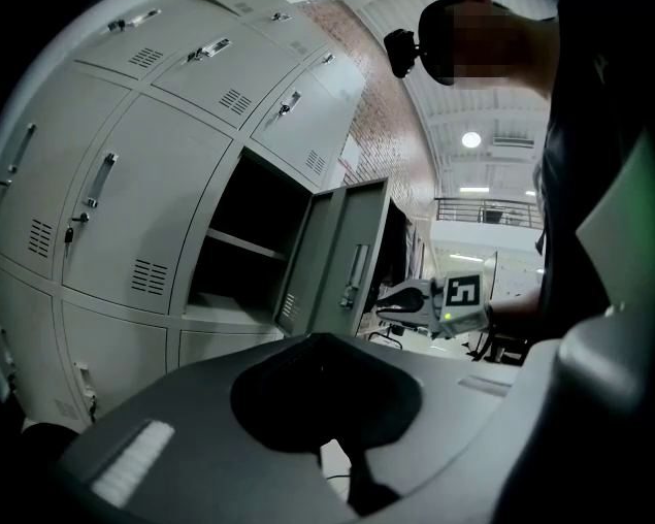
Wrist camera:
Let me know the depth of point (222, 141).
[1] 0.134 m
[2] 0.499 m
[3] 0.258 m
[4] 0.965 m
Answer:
[3]
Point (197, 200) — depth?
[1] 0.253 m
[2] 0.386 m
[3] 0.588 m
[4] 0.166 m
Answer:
[1]
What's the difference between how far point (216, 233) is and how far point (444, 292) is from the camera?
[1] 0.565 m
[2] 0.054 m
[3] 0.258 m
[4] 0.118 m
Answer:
[4]
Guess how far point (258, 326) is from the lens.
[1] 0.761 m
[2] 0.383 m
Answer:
[2]
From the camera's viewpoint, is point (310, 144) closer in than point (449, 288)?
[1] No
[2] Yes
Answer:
[1]
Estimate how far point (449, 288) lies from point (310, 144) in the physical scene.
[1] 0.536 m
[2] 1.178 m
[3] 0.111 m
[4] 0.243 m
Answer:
[1]
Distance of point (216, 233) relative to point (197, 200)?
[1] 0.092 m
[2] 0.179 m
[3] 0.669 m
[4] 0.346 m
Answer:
[1]
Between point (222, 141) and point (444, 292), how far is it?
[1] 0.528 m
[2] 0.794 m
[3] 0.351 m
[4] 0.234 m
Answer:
[1]
